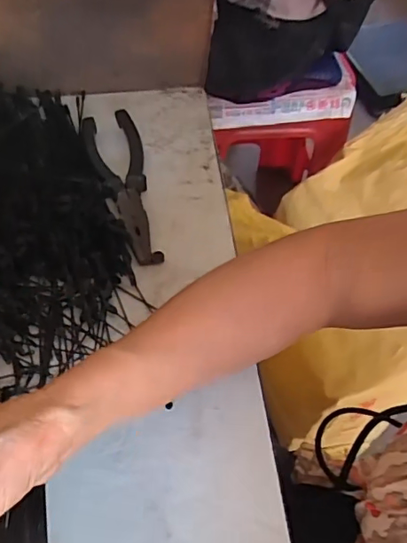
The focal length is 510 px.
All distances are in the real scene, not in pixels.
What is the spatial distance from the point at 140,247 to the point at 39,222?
0.09 meters

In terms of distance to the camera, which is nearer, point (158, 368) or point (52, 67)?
point (158, 368)

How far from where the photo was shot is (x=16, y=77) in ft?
1.72

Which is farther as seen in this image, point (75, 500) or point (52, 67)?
point (52, 67)

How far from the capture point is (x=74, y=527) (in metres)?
0.28

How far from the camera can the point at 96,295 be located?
0.39 meters

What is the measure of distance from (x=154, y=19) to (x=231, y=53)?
1.451ft

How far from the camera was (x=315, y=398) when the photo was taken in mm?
879

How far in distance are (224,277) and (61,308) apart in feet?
0.44

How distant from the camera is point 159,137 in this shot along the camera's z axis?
0.51 m

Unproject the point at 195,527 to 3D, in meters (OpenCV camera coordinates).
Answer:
(-0.006, 0.150, 0.297)

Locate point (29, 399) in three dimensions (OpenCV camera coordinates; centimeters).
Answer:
(-8.6, 6.3, 23.8)

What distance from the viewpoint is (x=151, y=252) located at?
41.3cm

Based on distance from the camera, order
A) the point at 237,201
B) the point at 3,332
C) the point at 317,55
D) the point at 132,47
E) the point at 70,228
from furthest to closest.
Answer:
the point at 317,55 → the point at 237,201 → the point at 132,47 → the point at 70,228 → the point at 3,332

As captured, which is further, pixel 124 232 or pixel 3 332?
pixel 124 232

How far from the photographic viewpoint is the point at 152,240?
0.42m

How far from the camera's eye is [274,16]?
0.87 m

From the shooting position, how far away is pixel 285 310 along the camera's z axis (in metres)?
0.31

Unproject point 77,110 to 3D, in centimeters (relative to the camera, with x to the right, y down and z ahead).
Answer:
(-13.1, -16.3, 51.6)

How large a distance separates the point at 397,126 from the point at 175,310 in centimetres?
83.4

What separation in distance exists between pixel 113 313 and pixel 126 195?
0.12m

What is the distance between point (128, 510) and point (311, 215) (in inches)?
31.57

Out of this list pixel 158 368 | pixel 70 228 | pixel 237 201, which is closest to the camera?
pixel 158 368
